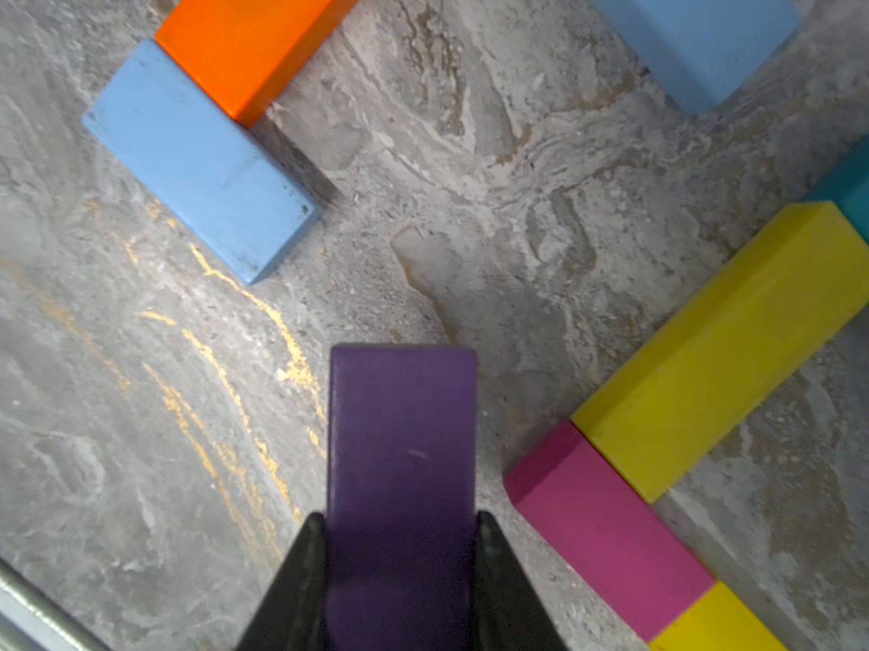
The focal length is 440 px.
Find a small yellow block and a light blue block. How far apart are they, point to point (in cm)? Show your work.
Small yellow block: pixel (731, 644), depth ≈ 13.4 cm
Light blue block: pixel (202, 157), depth ≈ 11.7 cm
Difference across the image ≈ 20.5 cm
Depth difference = 13.4 - 11.7 = 1.7 cm
Straight-line distance = √(difference across the image² + depth difference²) = √(20.5² + 1.7²) = 20.6 cm
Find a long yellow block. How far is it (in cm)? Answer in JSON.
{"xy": [731, 346], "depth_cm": 12.3}
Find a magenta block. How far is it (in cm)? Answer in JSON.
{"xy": [609, 544], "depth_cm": 13.0}
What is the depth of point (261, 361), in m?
0.138
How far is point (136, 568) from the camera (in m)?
0.147
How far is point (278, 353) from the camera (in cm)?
13.8
